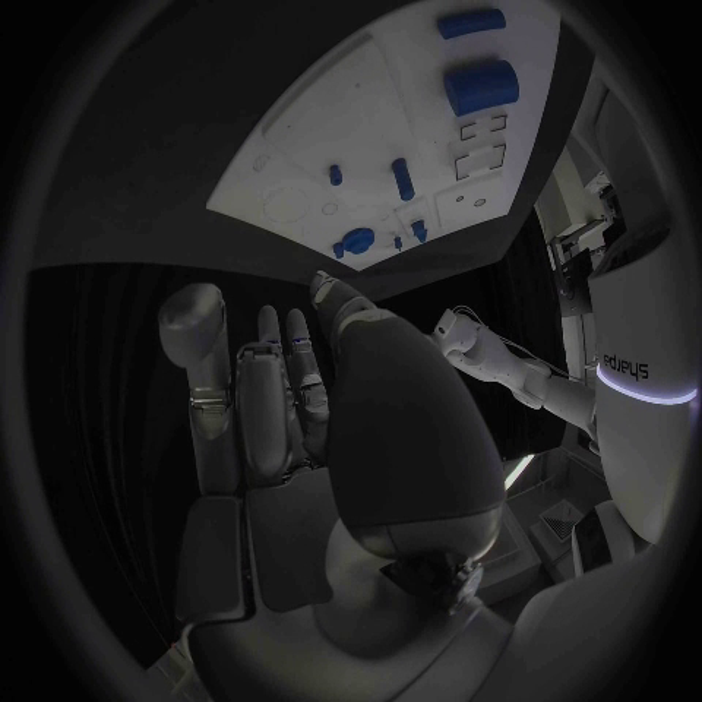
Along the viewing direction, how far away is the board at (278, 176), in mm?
174 millimeters

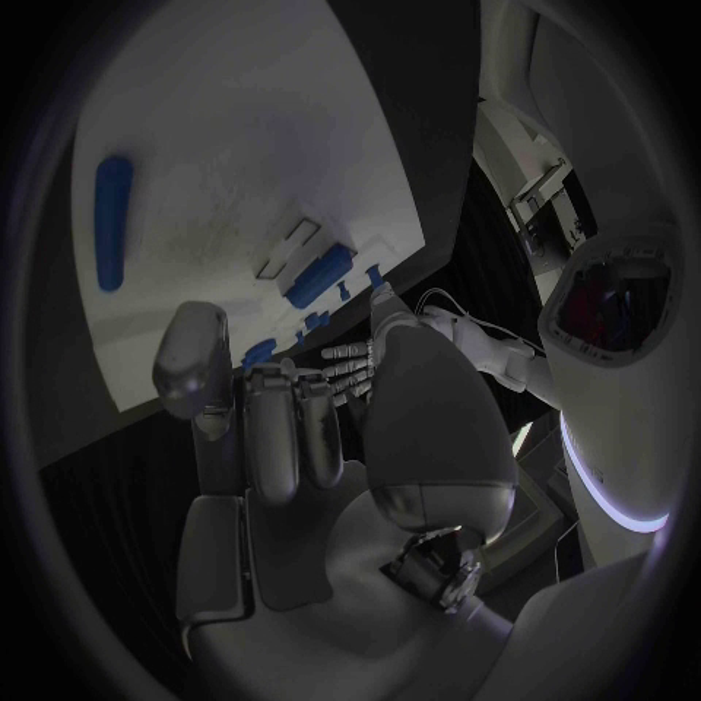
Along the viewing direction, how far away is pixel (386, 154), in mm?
107 millimeters

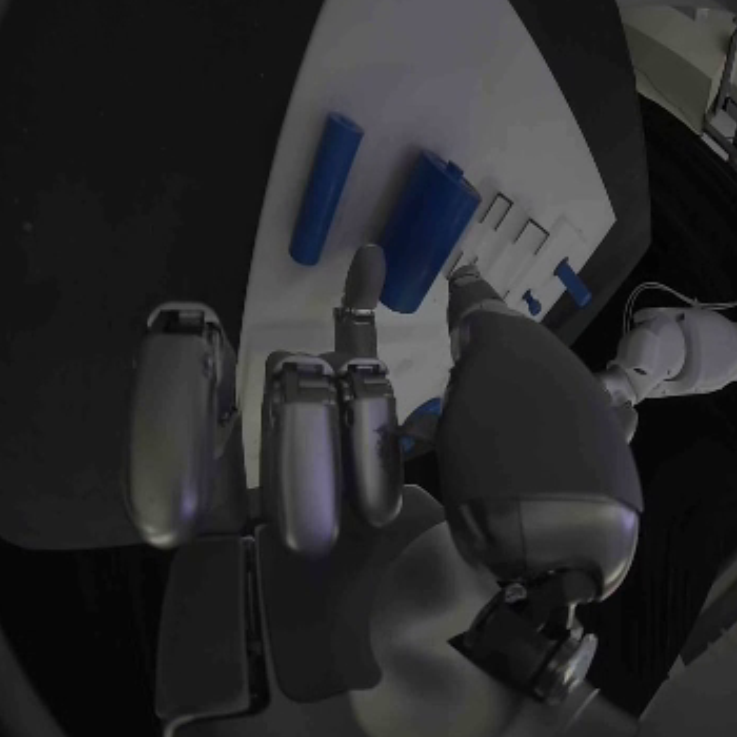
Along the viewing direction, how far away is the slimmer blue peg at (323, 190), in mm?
97 millimeters

